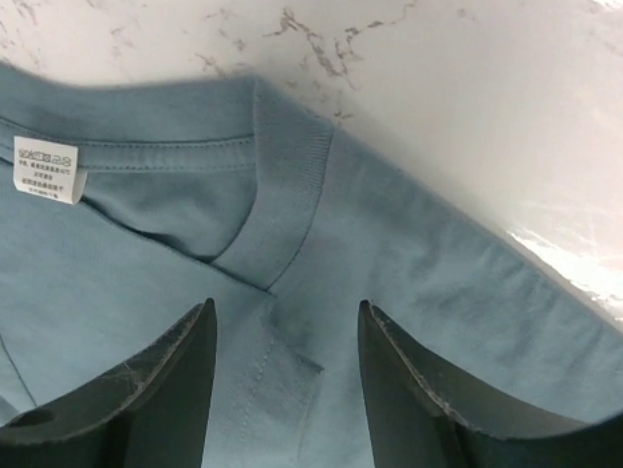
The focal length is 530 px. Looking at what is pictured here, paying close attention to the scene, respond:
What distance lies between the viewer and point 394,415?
98 mm

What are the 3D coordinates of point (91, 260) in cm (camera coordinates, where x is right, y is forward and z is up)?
(-9.0, 21.0, -1.1)

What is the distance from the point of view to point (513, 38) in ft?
0.44

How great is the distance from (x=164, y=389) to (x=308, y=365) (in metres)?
0.12

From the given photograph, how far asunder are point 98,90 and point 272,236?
0.08m

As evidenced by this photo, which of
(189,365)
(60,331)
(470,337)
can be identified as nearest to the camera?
(189,365)

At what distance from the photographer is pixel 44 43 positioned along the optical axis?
177 mm

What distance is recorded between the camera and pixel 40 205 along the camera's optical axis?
0.21 meters

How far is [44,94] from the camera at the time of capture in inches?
7.23

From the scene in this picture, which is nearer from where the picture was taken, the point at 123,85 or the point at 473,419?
the point at 473,419

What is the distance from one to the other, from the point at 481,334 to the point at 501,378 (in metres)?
0.02

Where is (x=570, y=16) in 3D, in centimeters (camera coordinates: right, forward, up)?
(6.2, 12.8, 5.2)

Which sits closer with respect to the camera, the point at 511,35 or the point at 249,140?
the point at 511,35

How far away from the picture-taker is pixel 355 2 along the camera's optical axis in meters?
0.14

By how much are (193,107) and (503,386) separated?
0.456 feet

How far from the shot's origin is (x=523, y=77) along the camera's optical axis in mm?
137

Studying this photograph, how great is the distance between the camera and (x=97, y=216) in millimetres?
197

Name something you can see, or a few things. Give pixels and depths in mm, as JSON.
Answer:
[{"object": "white neck label", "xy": [46, 169], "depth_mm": 179}]
